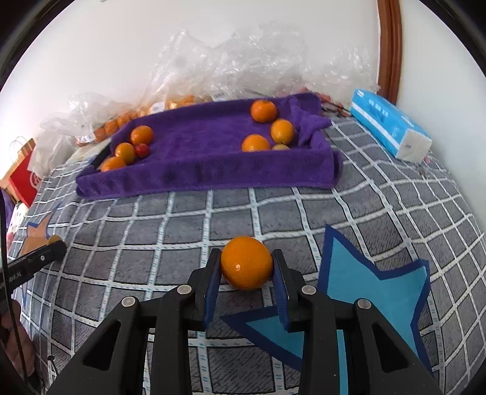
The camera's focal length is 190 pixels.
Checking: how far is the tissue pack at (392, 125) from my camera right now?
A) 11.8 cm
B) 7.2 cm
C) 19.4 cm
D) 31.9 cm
C)

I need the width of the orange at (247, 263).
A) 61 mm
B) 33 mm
B)

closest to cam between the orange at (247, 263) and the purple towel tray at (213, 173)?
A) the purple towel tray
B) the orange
B)

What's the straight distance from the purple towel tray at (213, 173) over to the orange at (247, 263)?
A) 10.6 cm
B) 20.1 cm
A)

